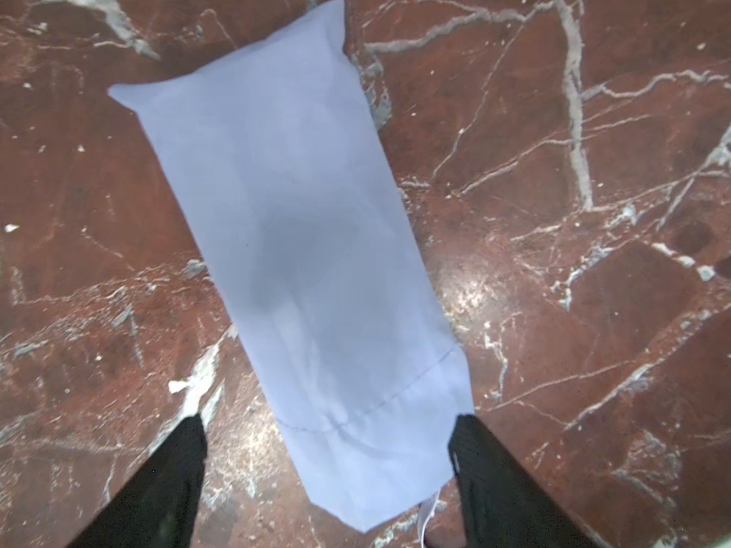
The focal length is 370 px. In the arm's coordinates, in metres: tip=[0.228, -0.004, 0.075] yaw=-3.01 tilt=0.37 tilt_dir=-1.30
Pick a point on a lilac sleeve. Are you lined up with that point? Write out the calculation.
Lilac sleeve: at (293, 220)
Going straight down, the gripper lands at: (334, 369)
Gap right in the image ≈ -0.015 m
Gap up in the image ≈ 0.049 m
Image right, in the arm's axes = (cos(yaw), sin(yaw)) = (cos(-3.01), sin(-3.01)) = (-0.991, -0.131)
Image up, in the arm's axes = (-sin(yaw), cos(yaw)) = (0.131, -0.991)
Move = gap right × image right + gap up × image up = -0.015 × (-0.991, -0.131) + 0.049 × (0.131, -0.991) = (0.021, -0.047) m
New position = tip + move = (0.228, -0.004) + (0.021, -0.047) = (0.249, -0.051) m
Distance to move = √(0.021² + (-0.047)²) = 0.051 m
Lined up (within 0.02 m)? 0.051 ≥ 0.02, so no
